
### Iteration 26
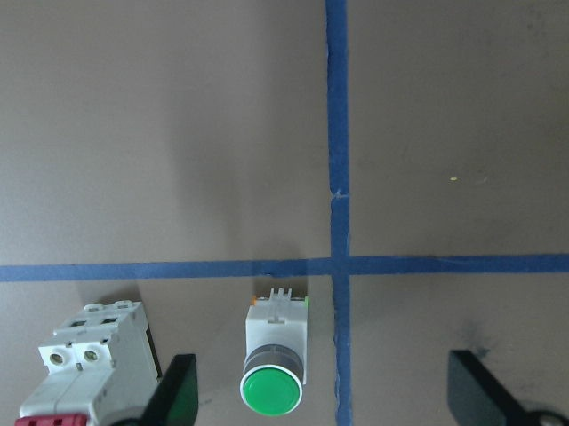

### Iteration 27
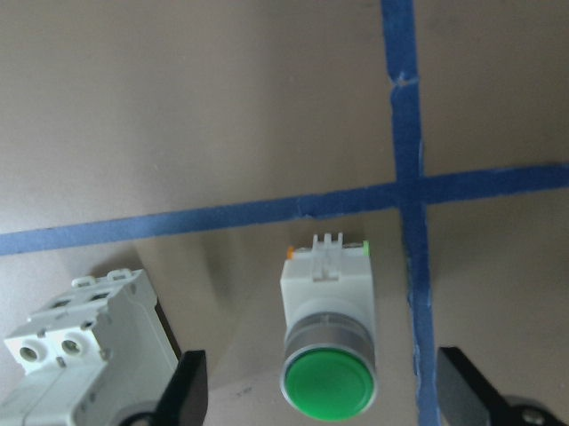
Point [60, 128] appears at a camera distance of 6 inches.
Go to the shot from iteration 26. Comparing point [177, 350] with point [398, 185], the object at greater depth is point [177, 350].
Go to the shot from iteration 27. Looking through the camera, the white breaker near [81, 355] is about 6 inches away.
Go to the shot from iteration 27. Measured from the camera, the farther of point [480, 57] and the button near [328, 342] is point [480, 57].
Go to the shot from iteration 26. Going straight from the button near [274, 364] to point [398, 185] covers 4 inches.
